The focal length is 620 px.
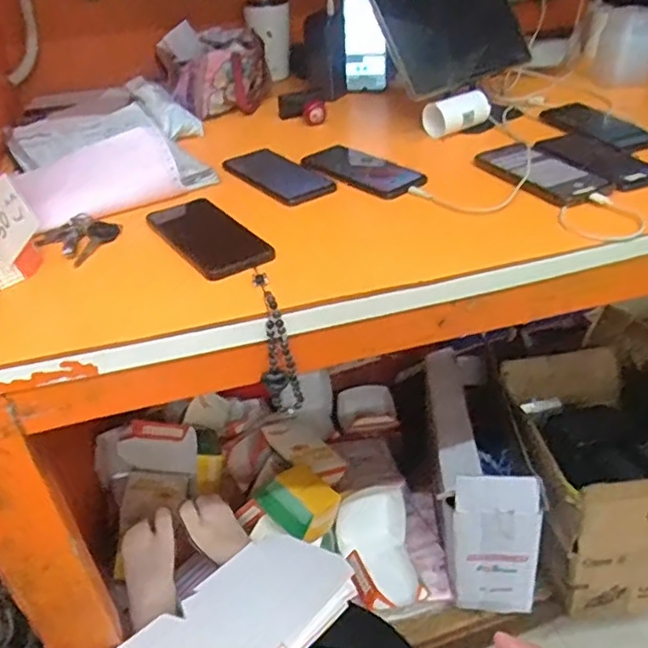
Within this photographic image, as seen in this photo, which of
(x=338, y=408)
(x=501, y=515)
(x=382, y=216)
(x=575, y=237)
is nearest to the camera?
(x=575, y=237)

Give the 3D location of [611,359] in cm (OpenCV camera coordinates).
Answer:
(56.4, 6.9, 122.6)

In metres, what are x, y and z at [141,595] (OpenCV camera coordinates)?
(-0.248, 0.370, 0.849)

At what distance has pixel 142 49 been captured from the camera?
44.40 inches

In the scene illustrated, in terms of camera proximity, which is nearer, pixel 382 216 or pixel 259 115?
pixel 382 216

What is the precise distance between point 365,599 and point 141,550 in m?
0.349

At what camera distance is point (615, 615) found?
1.002 m

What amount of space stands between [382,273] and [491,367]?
1.894 ft

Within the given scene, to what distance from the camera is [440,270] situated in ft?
2.448

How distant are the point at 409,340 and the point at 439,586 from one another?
0.592m

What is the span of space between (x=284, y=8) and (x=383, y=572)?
3.236ft

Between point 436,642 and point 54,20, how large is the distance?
1.237 metres

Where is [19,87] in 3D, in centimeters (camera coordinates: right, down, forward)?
(-53.8, -41.9, 110.3)

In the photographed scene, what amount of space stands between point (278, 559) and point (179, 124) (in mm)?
641

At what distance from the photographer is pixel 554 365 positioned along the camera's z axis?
122.7 cm

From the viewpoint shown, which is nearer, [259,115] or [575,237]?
[575,237]

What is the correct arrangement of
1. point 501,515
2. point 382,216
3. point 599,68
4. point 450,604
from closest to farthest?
point 382,216 → point 501,515 → point 450,604 → point 599,68

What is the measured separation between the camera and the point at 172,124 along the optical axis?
3.029ft

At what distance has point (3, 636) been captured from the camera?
1.020 metres

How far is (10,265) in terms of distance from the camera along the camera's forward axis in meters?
0.604

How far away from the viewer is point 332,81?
109.2 cm

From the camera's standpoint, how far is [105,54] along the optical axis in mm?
1118
